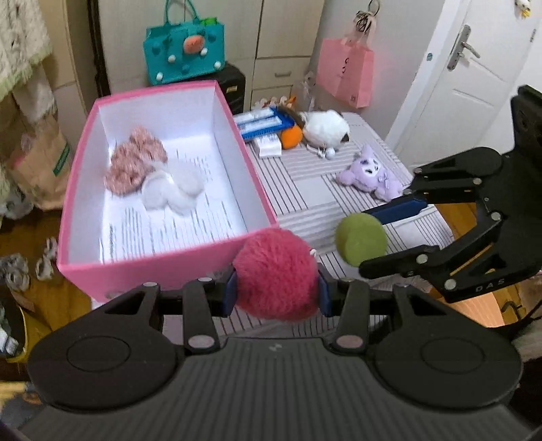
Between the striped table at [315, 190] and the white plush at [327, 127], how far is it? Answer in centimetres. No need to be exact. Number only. 11
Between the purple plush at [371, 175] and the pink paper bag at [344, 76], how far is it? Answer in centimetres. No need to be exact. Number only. 78
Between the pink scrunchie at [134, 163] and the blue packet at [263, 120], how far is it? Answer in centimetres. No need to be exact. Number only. 23
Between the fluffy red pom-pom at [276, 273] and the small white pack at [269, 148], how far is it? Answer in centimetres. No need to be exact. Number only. 31
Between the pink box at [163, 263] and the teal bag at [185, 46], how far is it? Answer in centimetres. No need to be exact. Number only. 79
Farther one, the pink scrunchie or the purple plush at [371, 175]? purple plush
